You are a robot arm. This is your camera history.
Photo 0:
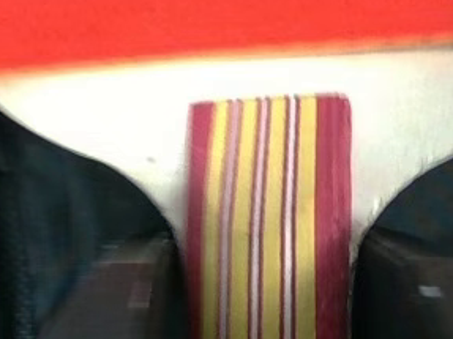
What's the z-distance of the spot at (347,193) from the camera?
Approximately 8.9 centimeters

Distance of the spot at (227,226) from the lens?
Approximately 8.8 centimeters

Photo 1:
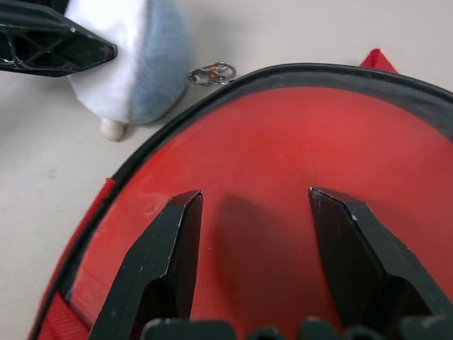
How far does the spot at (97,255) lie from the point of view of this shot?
Approximately 12.2 centimeters

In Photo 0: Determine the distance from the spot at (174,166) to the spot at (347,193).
Approximately 2.5 centimeters

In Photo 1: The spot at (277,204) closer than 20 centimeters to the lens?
Yes

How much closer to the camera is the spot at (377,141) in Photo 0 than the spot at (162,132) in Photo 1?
6.0 centimeters

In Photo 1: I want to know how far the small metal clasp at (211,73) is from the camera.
Approximately 19.0 centimeters

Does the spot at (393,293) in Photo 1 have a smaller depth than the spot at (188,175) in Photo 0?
Yes

